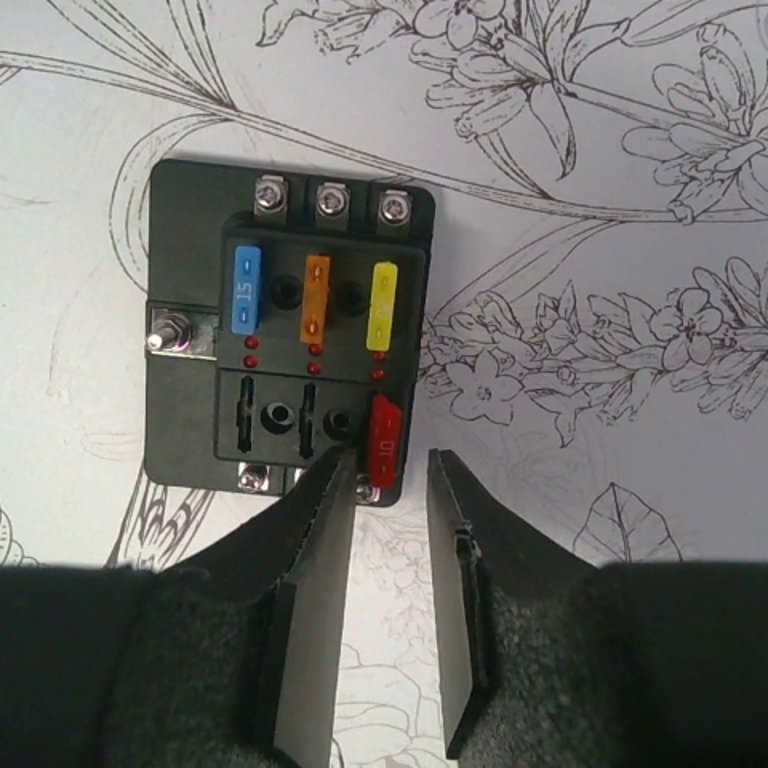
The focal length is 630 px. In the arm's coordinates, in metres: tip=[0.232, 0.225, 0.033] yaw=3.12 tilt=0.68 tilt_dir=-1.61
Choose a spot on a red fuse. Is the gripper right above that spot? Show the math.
Red fuse: at (386, 415)
Spot straight below the gripper: (376, 460)
Offset right in the picture ~ 0.002 m
Offset up in the picture ~ 0.011 m
Picture right, in the arm's axes = (cos(yaw), sin(yaw)) = (cos(3.12), sin(3.12)) = (-1.000, 0.022)
Picture up, in the arm's axes = (-sin(yaw), cos(yaw)) = (-0.022, -1.000)
Move = offset right * picture right + offset up * picture up = 0.002 * (-1.000, 0.022) + 0.011 * (-0.022, -1.000) = (-0.002, -0.011) m
New position = tip + move = (0.232, 0.225) + (-0.002, -0.011) = (0.230, 0.214) m
Length of the move = sqrt((-0.002)**2 + (-0.011)**2) = 0.011 m
Lined up (within 0.02 m)? 0.011 < 0.02, so yes
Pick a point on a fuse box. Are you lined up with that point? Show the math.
Fuse box: at (287, 292)
Spot straight below the gripper: (376, 460)
Offset right in the picture ~ -0.021 m
Offset up in the picture ~ 0.040 m
Picture right, in the arm's axes = (cos(yaw), sin(yaw)) = (cos(3.12), sin(3.12)) = (-1.000, 0.022)
Picture up, in the arm's axes = (-sin(yaw), cos(yaw)) = (-0.022, -1.000)
Move = offset right * picture right + offset up * picture up = -0.021 * (-1.000, 0.022) + 0.040 * (-0.022, -1.000) = (0.020, -0.040) m
New position = tip + move = (0.232, 0.225) + (0.020, -0.040) = (0.252, 0.185) m
Length of the move = sqrt(0.020**2 + (-0.040)**2) = 0.045 m
Lined up (within 0.02 m)? 0.045 >= 0.02, so no
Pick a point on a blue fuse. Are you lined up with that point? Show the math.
Blue fuse: at (247, 255)
Spot straight below the gripper: (376, 460)
Offset right in the picture ~ -0.027 m
Offset up in the picture ~ 0.048 m
Picture right, in the arm's axes = (cos(yaw), sin(yaw)) = (cos(3.12), sin(3.12)) = (-1.000, 0.022)
Picture up, in the arm's axes = (-sin(yaw), cos(yaw)) = (-0.022, -1.000)
Move = offset right * picture right + offset up * picture up = -0.027 * (-1.000, 0.022) + 0.048 * (-0.022, -1.000) = (0.026, -0.049) m
New position = tip + move = (0.232, 0.225) + (0.026, -0.049) = (0.258, 0.176) m
Length of the move = sqrt(0.026**2 + (-0.049)**2) = 0.055 m
Lined up (within 0.02 m)? 0.055 >= 0.02, so no
